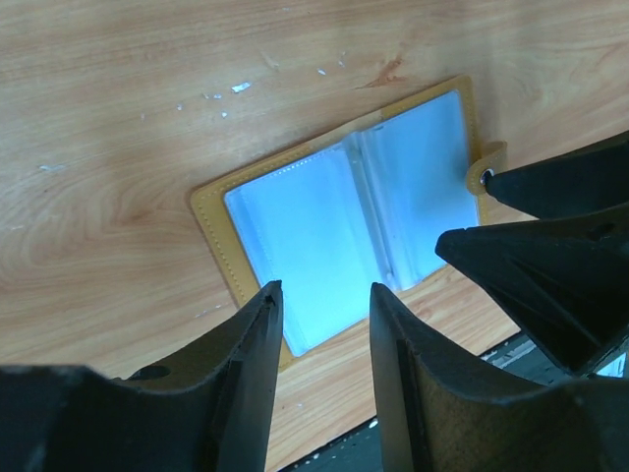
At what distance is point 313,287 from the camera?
212mm

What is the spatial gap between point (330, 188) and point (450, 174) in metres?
0.07

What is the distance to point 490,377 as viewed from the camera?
7.1 centimetres

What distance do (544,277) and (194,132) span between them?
153 millimetres

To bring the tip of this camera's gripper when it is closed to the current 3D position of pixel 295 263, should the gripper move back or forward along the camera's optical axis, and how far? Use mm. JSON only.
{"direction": "forward", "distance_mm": 55}

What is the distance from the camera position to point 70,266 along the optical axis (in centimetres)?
17.1

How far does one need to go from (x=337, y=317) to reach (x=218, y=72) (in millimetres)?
131

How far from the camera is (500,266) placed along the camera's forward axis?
17.8cm

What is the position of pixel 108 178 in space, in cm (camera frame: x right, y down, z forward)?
(-8.0, -2.2, 16.8)

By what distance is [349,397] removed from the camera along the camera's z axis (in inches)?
10.15

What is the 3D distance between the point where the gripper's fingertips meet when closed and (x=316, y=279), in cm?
6.3

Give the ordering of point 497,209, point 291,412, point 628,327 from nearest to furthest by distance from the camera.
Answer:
point 628,327, point 291,412, point 497,209

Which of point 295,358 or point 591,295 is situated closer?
point 591,295

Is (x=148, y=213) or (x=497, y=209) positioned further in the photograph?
(x=497, y=209)

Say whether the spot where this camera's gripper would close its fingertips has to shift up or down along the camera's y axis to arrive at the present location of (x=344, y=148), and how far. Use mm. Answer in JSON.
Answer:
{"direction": "up", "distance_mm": 60}

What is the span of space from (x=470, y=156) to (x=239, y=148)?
5.17 inches

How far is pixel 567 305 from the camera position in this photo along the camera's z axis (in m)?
0.16

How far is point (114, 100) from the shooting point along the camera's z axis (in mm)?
161

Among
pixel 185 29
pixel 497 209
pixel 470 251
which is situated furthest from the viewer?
pixel 497 209

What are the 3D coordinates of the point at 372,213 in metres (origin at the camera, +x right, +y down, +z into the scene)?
(0.030, -0.011, 0.217)

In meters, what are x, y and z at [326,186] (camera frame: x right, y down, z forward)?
(0.006, -0.023, 0.200)

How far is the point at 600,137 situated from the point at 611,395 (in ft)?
1.08

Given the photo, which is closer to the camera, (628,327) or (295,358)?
(628,327)

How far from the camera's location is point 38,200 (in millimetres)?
160

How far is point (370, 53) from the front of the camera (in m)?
0.20

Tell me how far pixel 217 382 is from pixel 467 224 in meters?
0.21

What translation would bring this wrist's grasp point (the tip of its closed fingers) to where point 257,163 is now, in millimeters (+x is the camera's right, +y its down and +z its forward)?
(-29, -51, 42)
